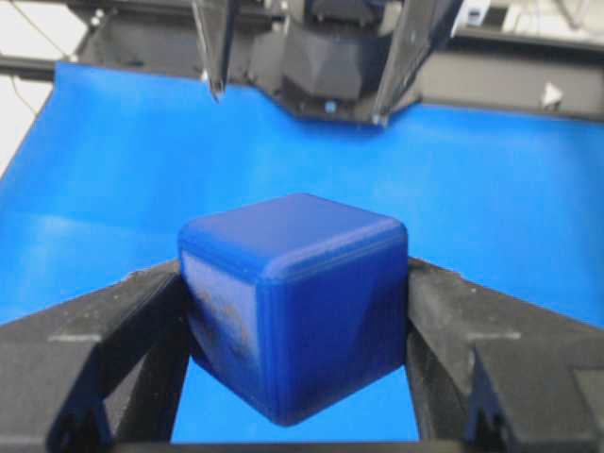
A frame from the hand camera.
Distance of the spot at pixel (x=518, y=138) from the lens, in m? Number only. 0.673
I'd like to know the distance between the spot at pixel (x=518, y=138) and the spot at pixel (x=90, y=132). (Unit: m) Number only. 0.457
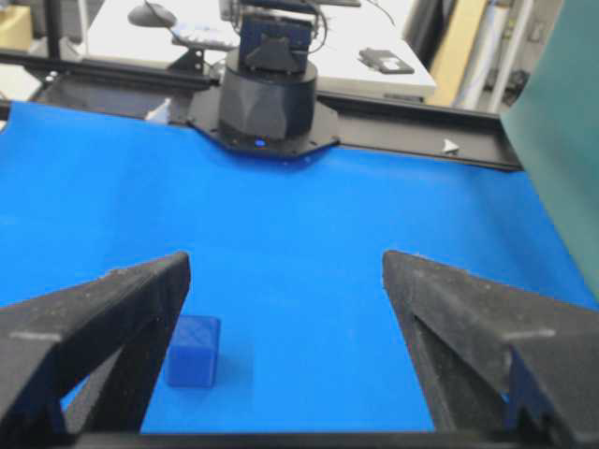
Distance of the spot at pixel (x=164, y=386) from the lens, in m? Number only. 0.466
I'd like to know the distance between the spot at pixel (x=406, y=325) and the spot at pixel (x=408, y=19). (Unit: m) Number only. 2.437
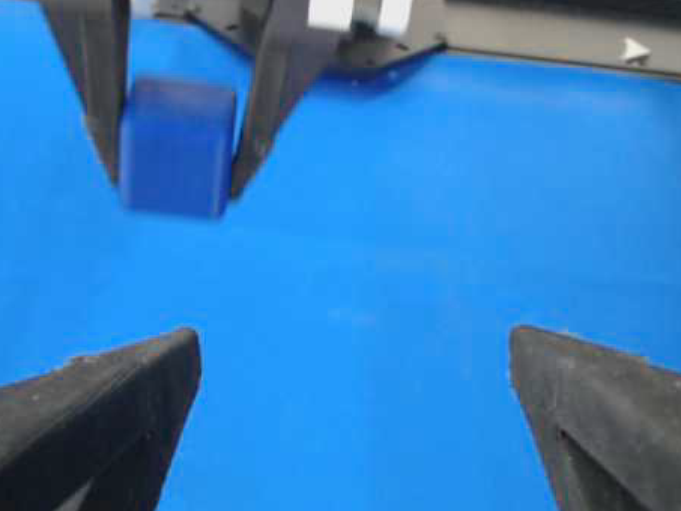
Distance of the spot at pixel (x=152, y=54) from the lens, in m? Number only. 0.708
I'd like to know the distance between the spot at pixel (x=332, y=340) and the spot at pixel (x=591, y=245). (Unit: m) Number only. 0.190
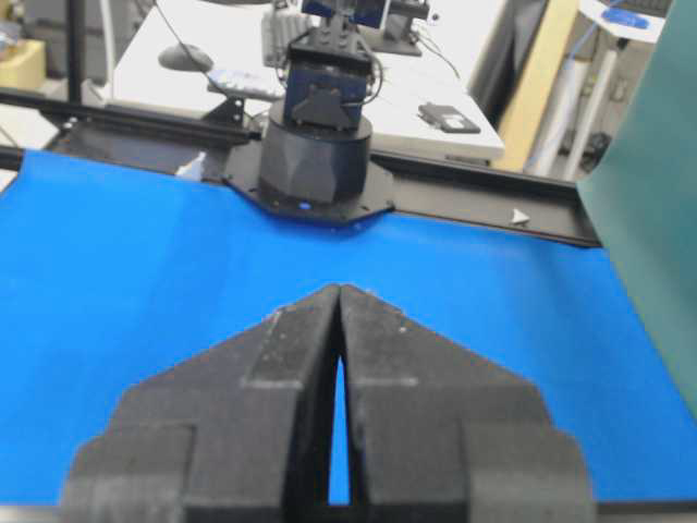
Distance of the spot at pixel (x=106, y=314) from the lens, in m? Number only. 0.592
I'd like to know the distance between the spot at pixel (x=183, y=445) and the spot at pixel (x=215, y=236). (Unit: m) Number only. 0.652
